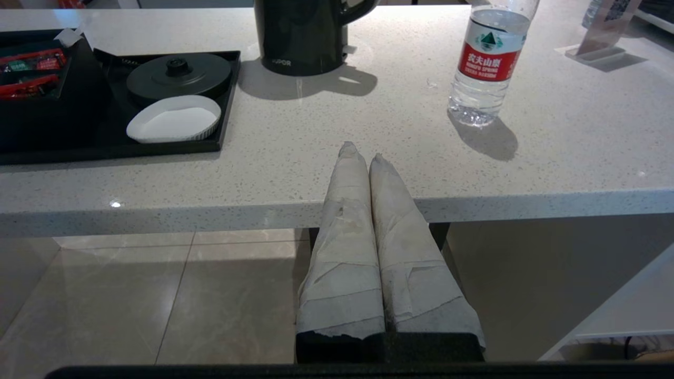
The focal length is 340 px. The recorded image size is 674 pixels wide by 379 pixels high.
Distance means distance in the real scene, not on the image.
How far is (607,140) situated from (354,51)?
374mm

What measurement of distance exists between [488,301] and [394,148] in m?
0.69

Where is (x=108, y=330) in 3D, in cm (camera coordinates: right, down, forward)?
(-75.7, 46.2, 111.1)

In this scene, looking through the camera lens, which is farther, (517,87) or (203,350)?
(203,350)

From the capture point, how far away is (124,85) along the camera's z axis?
0.47 meters

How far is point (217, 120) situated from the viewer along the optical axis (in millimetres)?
393

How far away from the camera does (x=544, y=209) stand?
0.35m

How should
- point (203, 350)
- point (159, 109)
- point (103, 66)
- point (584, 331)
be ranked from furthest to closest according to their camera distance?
1. point (203, 350)
2. point (584, 331)
3. point (103, 66)
4. point (159, 109)

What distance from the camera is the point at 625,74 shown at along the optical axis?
51.0cm

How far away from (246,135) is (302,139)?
6.6cm

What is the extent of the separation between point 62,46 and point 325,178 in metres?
0.34

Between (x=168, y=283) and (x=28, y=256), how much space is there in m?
0.49

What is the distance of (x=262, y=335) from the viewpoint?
110.8 cm

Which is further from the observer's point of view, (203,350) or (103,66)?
(203,350)

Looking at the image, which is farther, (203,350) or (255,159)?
(203,350)

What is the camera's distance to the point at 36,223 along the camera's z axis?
32.8 cm

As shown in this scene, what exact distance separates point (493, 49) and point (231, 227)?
1.067ft

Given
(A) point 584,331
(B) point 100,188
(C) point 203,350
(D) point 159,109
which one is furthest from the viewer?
(C) point 203,350

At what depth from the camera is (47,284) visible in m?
1.22

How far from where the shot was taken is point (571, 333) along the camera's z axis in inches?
23.69

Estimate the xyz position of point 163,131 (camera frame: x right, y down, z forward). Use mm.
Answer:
(-197, -67, 381)

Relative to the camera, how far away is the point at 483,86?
381 millimetres

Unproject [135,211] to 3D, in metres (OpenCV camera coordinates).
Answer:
(-0.193, 0.020, 0.323)
